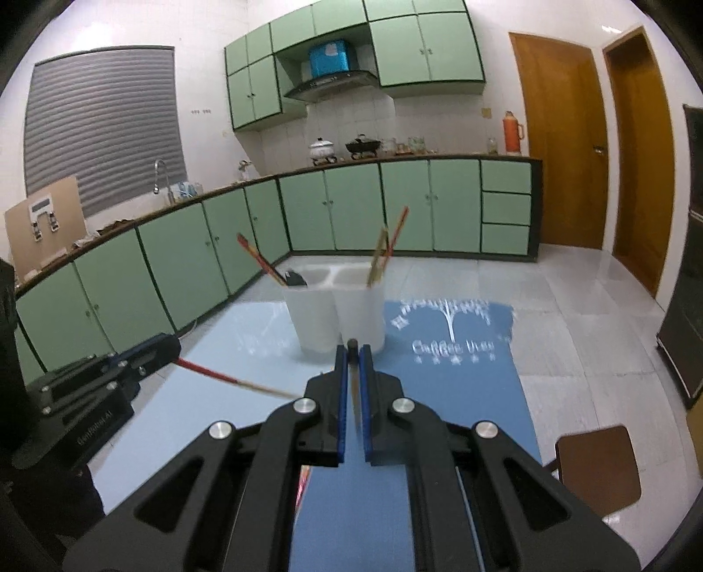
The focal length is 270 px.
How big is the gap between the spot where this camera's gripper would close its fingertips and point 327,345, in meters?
0.310

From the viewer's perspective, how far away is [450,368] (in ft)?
1.182

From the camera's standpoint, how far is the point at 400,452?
0.218 ft

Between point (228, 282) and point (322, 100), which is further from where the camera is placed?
point (322, 100)

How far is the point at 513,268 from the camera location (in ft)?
5.557

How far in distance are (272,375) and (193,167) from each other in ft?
7.587

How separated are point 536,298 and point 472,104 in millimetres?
1689

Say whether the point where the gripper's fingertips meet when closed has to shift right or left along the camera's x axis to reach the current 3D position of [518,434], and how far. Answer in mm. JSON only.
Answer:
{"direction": "right", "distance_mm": 194}

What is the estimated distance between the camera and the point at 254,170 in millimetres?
2604

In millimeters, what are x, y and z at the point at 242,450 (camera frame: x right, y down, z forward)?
(-32, 48, 64)

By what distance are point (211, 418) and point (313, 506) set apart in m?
0.201

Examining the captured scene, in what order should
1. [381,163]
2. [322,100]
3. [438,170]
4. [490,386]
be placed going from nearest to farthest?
1. [490,386]
2. [438,170]
3. [381,163]
4. [322,100]

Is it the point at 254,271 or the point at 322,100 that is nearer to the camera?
the point at 254,271

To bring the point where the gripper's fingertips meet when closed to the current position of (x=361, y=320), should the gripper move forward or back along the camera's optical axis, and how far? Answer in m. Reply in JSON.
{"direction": "forward", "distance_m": 0.259}

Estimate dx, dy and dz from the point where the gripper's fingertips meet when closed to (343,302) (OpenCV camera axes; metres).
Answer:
(-0.013, -0.017, 0.249)

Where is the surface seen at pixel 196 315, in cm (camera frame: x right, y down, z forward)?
(-102.1, 17.9, 154.9)

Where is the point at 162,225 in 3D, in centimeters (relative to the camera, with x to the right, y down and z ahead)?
(-110.9, -36.2, 126.5)

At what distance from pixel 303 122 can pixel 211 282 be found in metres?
1.885

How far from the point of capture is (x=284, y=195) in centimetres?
226.5

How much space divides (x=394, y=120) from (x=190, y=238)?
6.394 feet

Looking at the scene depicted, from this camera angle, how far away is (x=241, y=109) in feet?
6.799

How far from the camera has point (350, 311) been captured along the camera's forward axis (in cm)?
38.4

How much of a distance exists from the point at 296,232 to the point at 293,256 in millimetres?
241

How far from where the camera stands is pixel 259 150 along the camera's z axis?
262.9 cm

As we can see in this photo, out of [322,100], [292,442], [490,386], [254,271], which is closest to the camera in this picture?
[292,442]

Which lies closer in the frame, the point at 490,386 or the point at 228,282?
the point at 490,386

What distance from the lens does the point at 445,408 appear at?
301 mm
